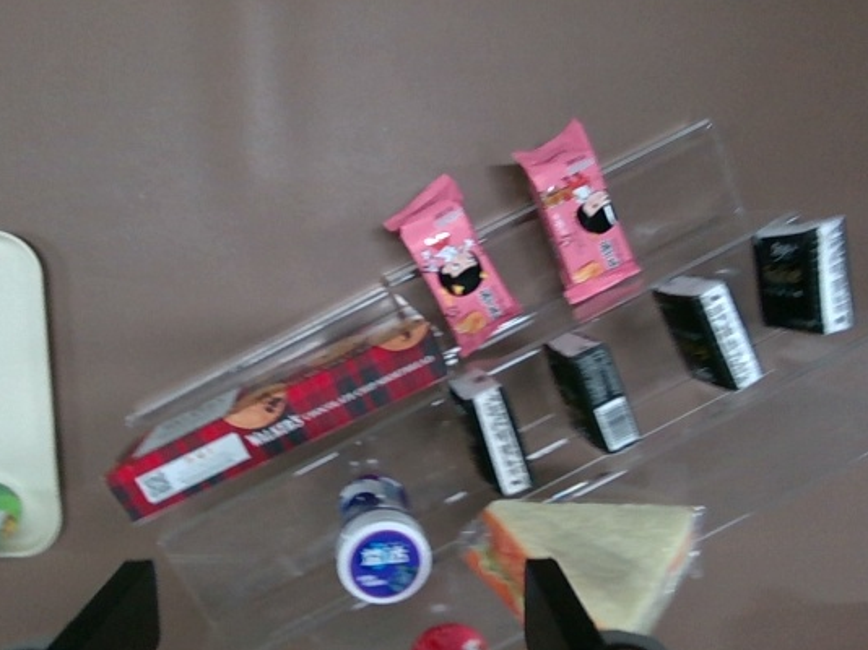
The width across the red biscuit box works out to 2.0 inches.
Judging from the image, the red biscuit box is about 9.3 inches long.
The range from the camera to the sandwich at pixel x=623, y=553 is 13.9 inches.
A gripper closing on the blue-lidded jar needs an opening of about 2.0 inches.
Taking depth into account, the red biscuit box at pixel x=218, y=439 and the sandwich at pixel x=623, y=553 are 10.2 inches apart.
